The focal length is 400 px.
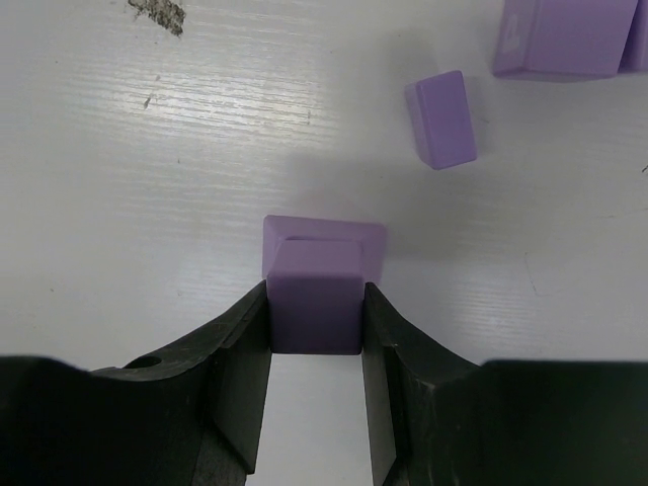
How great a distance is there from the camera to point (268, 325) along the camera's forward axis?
4.96 inches

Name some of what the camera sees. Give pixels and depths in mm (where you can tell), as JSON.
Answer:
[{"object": "wider lilac base block", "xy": [326, 233]}, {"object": "small lilac cube", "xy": [316, 302], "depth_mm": 123}, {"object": "loose cube", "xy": [441, 118], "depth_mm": 129}]

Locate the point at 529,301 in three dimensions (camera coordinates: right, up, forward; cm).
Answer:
(8.9, -2.8, 18.0)

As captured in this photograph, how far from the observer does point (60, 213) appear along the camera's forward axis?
0.175 meters

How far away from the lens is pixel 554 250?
17.1 centimetres

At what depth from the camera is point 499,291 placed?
0.586 ft

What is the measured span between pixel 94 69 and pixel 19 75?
31mm

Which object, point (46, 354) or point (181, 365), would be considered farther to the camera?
point (46, 354)

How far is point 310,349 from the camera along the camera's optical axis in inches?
5.05

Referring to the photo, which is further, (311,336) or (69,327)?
(69,327)

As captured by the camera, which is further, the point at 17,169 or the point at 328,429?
the point at 328,429

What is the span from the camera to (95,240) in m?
0.179

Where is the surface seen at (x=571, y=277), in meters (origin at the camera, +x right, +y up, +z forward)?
(0.106, -0.017, 0.175)

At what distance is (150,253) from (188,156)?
0.161ft

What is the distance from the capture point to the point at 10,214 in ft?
0.578

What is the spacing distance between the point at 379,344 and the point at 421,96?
0.268 feet

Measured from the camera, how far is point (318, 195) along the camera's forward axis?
16.8 centimetres

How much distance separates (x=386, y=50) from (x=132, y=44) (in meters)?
0.098
